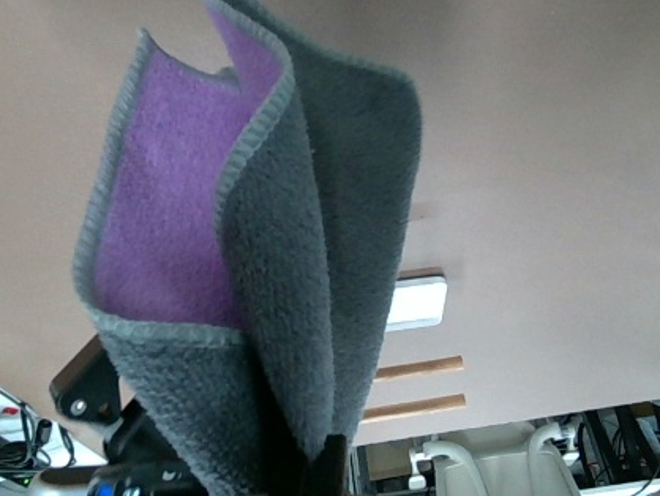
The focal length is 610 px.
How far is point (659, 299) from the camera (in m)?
0.820
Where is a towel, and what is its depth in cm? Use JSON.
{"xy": [237, 253], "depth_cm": 14.3}
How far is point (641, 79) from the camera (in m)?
0.478
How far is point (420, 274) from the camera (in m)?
0.689
